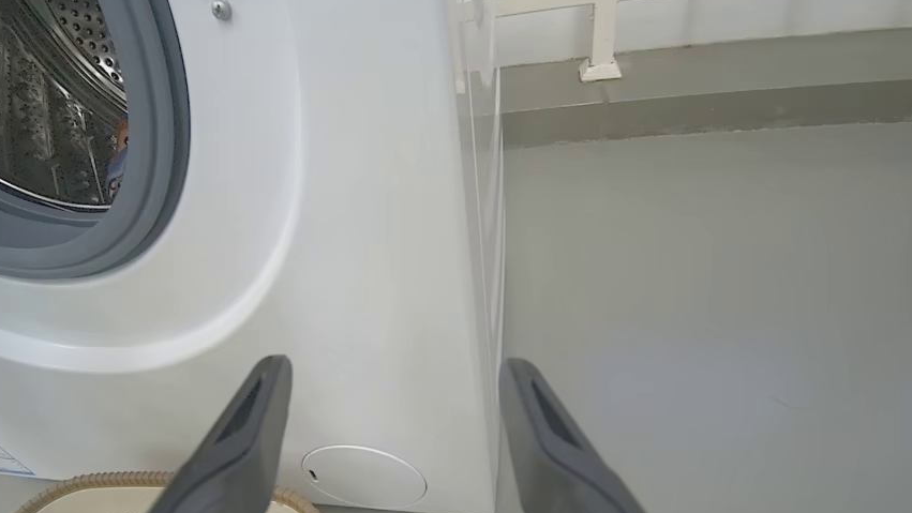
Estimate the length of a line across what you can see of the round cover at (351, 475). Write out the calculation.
True size ~ 9.9 cm
Endpoints: (305, 471), (426, 483)
Apparent size = sqrt((426 - 305)**2 + (483 - 471)**2) = 122 px
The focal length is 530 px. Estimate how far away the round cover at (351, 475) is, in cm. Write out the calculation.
Depth = focal length * true size / apparent size = 530 * 9.9 / 122 = 43.0 cm
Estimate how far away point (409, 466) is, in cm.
39.7
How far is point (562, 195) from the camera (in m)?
0.810
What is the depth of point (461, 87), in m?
0.219
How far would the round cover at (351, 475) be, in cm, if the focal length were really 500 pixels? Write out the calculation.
Depth = focal length * true size / apparent size = 500 * 9.9 / 122 = 40.6 cm
